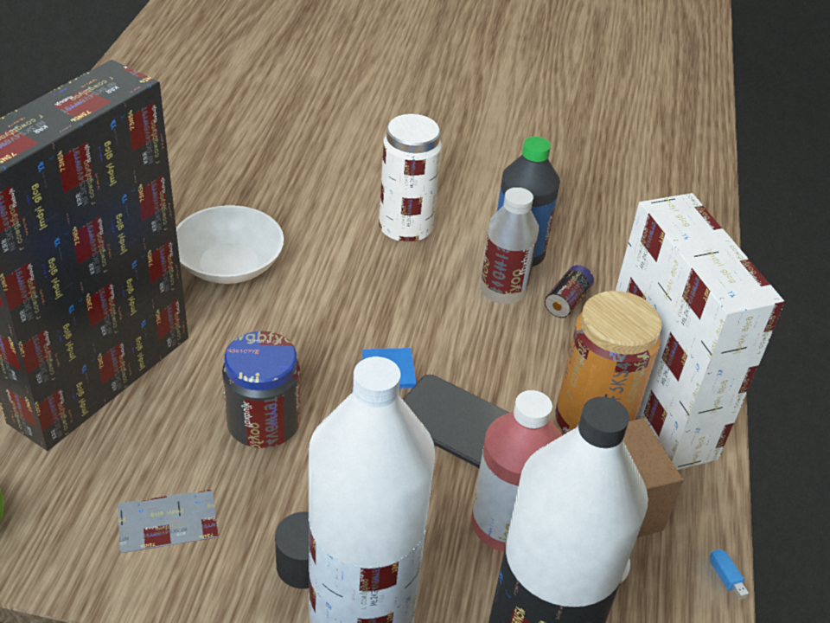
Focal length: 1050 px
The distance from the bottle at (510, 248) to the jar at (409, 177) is 15 centimeters.
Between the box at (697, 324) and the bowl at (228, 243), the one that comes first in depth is the box.
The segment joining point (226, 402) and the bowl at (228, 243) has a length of 29 centimeters.
